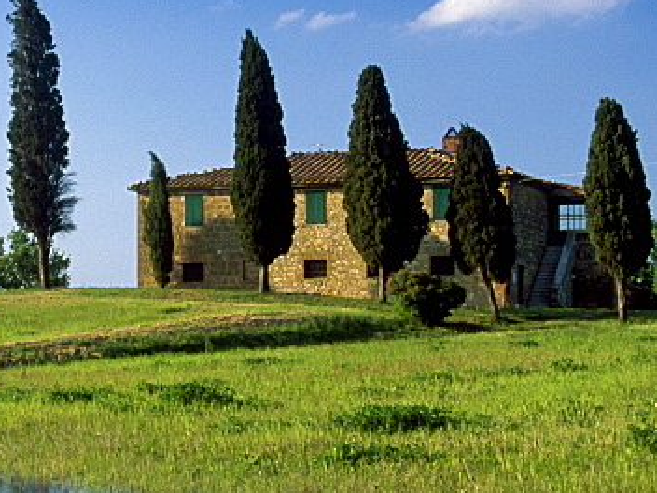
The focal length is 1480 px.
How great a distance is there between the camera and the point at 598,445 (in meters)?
19.3

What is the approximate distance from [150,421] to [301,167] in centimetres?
5052

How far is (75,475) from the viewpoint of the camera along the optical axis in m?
18.7

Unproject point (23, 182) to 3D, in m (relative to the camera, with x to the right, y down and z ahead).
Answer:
(-14.82, -3.15, 71.21)

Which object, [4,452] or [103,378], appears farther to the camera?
[103,378]

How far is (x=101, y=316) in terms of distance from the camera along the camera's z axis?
53651 millimetres

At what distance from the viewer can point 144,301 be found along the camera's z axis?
58170 mm

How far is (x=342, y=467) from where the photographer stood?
18.2m

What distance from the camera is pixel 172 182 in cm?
7374

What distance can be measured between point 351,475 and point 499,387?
11.9 m

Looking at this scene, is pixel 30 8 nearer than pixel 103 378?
No

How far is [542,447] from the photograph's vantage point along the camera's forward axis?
63.0 ft

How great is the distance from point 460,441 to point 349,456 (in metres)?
2.02

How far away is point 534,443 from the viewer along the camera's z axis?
1962 centimetres

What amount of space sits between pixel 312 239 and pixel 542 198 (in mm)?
12103

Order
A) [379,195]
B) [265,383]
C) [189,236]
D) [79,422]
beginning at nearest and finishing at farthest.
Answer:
[79,422] → [265,383] → [379,195] → [189,236]

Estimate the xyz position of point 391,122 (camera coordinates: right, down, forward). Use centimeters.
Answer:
(245, -501, 6092)

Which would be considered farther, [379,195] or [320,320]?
[379,195]

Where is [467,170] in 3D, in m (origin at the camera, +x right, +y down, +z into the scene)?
(5.47, -3.03, 61.03)

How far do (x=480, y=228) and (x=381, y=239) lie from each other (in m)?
3.87

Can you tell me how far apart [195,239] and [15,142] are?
10.0 meters

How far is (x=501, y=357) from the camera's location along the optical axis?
38911 mm

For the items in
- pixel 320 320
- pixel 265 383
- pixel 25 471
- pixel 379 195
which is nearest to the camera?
pixel 25 471
